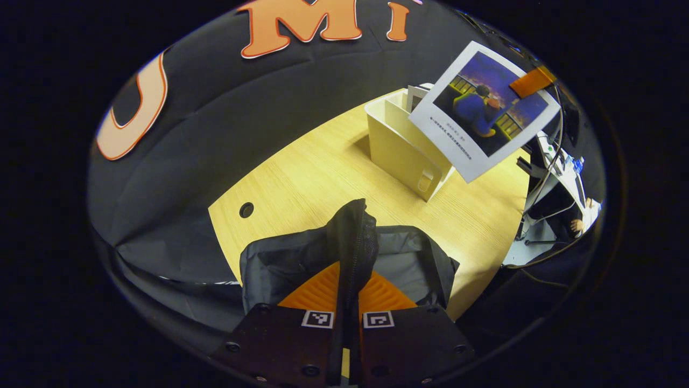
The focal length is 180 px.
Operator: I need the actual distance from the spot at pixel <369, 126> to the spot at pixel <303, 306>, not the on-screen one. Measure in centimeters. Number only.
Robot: 40.7
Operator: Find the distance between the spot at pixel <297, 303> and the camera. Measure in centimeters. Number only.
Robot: 7.8
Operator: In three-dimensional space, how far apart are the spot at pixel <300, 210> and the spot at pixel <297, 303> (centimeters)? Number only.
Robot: 37.1
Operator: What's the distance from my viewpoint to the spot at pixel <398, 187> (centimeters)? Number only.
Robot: 43.9
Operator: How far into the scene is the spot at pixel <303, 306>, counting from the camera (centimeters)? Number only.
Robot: 7.5
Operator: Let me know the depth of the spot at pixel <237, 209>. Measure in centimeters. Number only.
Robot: 47.2
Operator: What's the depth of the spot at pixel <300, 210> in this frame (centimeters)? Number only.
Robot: 43.8
